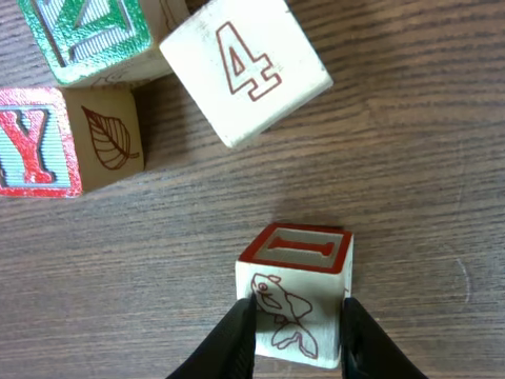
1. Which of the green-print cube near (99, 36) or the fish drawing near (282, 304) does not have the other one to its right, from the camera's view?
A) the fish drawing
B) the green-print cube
A)
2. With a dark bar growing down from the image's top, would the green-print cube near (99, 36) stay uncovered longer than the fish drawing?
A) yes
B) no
B)
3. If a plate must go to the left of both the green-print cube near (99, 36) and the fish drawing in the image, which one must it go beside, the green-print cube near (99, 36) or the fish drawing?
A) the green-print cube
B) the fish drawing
A)
